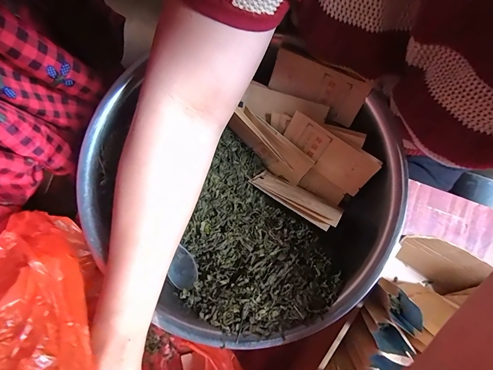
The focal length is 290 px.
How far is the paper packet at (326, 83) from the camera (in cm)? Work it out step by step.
Endpoints: (274, 64), (361, 105)
Actual span ≈ 11.1 cm
Apparent span = √((361 − 274)² + (105 − 64)²) = 96 px
Depth = focal length × actual span ÷ apparent span = 290 × 11.1 ÷ 96 = 33.5 cm
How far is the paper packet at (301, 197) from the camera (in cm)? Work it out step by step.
Endpoints: (256, 176), (337, 224)
Actual span ≈ 11.9 cm
Apparent span = √((337 − 256)² + (224 − 176)²) = 94 px
Depth = focal length × actual span ÷ apparent span = 290 × 11.9 ÷ 94 = 36.7 cm
